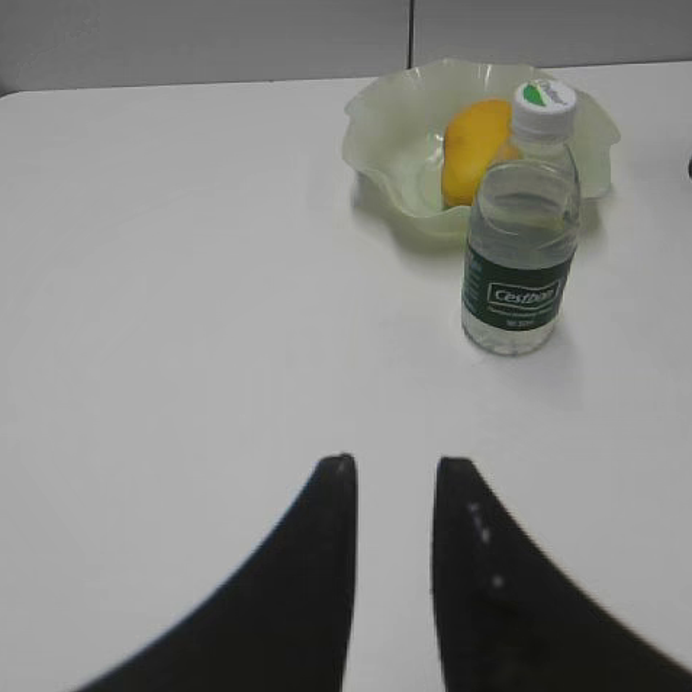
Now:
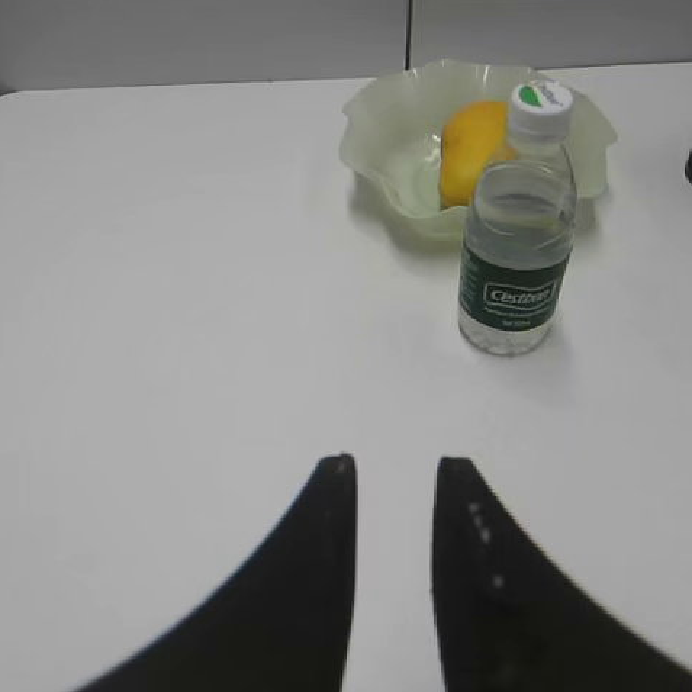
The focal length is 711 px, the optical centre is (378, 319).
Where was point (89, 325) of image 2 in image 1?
[91, 326]
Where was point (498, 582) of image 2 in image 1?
on the gripper
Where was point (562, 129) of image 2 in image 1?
[565, 129]
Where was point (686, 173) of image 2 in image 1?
[690, 172]
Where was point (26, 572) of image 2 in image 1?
[30, 573]
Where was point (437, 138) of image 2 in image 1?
[439, 137]
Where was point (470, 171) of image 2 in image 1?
[473, 171]
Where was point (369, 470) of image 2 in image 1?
[369, 471]
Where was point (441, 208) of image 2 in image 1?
[444, 207]
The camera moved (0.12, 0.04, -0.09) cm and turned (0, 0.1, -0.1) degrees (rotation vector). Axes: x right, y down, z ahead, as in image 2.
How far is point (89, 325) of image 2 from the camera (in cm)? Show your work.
Match in image 1: (91, 326)
Lens distortion: small
Corrected for the turn = (91, 326) rotated by (0, -0.1, 0.1) degrees = (90, 326)
Shift in x = 90 - 89 = 1 px, too small to triangulate
Depth by eye: about 47.9 cm
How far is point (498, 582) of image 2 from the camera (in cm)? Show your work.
Match in image 1: it moves with the camera, so can't triangulate
Depth by eye: about 8.0 cm
